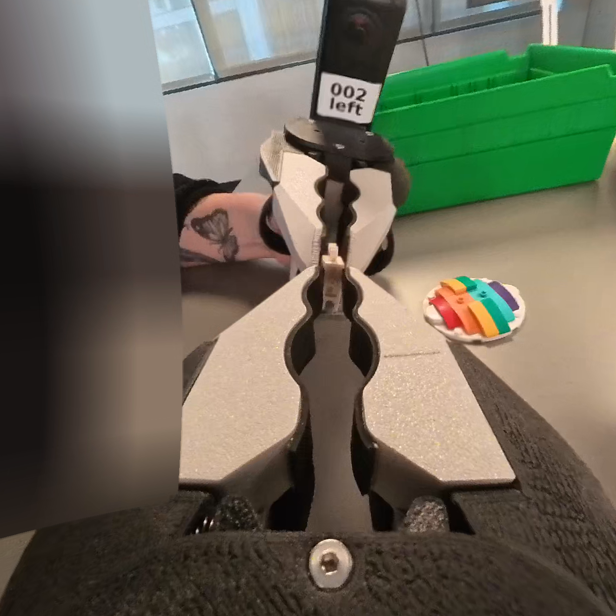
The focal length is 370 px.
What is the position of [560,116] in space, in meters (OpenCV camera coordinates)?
(0.218, -0.165, 0.305)

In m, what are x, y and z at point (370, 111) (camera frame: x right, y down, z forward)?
(0.044, -0.134, 0.251)

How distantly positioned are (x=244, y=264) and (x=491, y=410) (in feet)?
1.059

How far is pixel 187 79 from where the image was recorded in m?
2.730

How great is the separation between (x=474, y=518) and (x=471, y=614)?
1.5 centimetres

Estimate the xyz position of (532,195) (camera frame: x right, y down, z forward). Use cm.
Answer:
(22.2, -11.1, 35.2)

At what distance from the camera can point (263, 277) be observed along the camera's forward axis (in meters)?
0.349

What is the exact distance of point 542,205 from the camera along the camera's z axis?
1.088 ft

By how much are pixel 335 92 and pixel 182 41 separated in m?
3.020

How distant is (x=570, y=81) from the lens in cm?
28.6

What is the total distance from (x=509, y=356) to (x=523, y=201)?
8.34 inches

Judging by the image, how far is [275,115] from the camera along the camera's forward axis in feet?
8.760

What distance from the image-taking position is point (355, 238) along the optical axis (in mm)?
169

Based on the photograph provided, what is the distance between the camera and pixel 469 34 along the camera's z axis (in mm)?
2307

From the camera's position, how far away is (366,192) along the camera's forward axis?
0.659 feet

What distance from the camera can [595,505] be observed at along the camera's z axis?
0.058 m

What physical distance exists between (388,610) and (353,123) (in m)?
0.272

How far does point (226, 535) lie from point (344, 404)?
0.160m
